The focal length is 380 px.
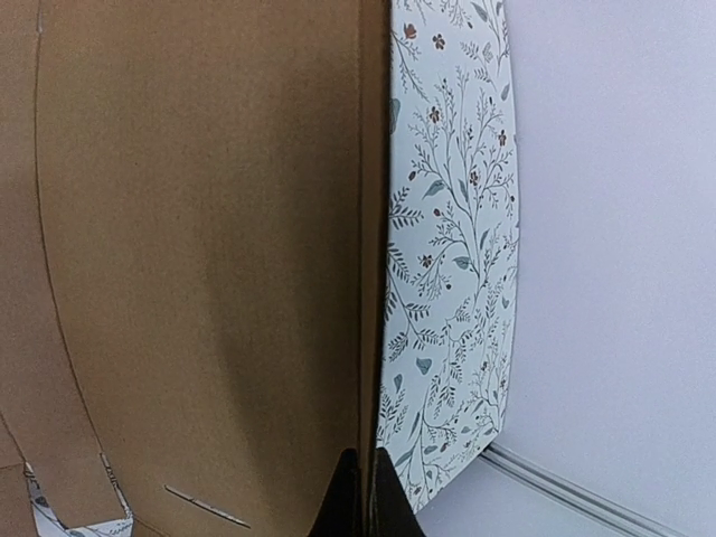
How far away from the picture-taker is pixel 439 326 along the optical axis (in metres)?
0.401

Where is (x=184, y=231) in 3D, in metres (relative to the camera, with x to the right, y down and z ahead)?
(-0.063, -0.013, 0.128)

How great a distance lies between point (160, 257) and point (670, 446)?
23.63 inches

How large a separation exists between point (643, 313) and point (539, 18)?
36.9cm

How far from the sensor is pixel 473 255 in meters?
0.414

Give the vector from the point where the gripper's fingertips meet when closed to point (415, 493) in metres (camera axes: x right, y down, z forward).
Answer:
(0.078, 0.268, 0.377)

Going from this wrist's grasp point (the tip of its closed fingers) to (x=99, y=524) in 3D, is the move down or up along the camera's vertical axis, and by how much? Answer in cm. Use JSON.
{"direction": "down", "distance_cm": 13.9}

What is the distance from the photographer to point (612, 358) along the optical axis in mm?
413

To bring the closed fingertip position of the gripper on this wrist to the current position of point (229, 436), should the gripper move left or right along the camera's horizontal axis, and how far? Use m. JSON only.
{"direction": "left", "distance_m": 0.056}

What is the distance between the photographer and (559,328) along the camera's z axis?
46.9 cm

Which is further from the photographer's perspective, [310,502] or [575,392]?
[575,392]

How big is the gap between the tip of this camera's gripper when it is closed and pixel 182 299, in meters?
0.090

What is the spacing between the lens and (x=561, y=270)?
44.5cm

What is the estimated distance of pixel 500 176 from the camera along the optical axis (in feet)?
1.372

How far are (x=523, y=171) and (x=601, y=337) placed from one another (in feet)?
0.780

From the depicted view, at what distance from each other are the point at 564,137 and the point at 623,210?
0.358 feet

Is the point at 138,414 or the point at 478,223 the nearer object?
the point at 138,414

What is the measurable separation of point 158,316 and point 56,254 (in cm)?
8.2

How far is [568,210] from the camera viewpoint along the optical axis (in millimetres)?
411

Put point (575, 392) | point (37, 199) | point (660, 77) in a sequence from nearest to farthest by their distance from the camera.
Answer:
point (37, 199), point (660, 77), point (575, 392)

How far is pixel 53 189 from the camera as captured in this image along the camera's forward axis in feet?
0.481

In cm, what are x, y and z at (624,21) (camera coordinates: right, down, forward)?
(27.6, -25.4, 27.2)

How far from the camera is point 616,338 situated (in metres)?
0.402

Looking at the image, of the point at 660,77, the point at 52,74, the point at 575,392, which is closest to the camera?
the point at 52,74

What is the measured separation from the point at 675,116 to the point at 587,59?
0.114 metres

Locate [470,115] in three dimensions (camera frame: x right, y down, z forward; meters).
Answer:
(0.114, -0.155, 0.362)
